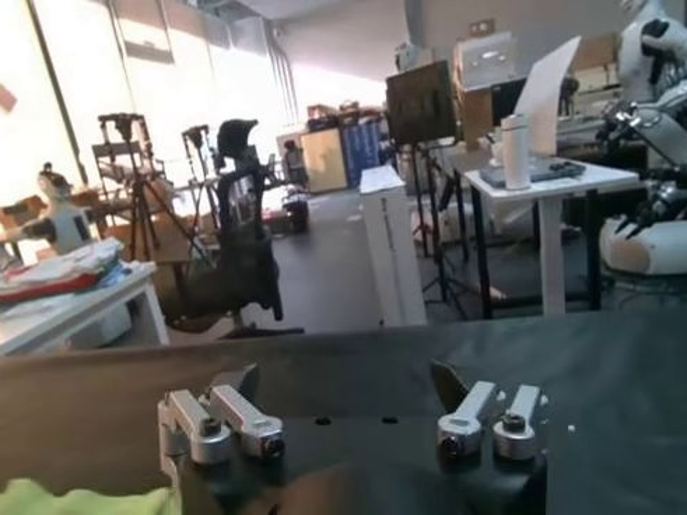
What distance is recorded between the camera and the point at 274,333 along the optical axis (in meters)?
2.39

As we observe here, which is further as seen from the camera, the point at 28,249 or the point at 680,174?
the point at 28,249

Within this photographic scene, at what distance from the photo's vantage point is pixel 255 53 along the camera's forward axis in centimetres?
791.5

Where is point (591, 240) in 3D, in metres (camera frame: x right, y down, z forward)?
(1.107, -0.078, 2.104)

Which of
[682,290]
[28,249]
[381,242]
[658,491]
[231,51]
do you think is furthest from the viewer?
[231,51]

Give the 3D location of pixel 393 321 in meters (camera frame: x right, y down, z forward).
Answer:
(0.135, 0.173, 1.257)

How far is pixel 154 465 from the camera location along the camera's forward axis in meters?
0.41

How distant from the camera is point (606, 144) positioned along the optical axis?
91.26 inches

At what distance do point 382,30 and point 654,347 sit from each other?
7580mm

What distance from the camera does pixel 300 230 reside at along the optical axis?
5333 mm

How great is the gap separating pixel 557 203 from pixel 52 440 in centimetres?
130.0

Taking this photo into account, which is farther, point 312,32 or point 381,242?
point 312,32

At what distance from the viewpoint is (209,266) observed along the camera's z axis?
2035 millimetres

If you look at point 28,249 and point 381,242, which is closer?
point 381,242

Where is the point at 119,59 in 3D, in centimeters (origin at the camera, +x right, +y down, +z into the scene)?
(-278.8, -245.9, 562.3)

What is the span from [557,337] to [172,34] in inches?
299.74

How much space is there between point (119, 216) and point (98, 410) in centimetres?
398.5

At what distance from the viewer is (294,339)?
2.024 feet

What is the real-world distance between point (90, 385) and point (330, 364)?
0.33 m

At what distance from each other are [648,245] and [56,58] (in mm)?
5464

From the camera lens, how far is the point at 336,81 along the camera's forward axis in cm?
742.2

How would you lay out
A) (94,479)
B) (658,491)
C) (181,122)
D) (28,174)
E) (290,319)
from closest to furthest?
(658,491), (94,479), (290,319), (28,174), (181,122)

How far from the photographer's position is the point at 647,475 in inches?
12.44
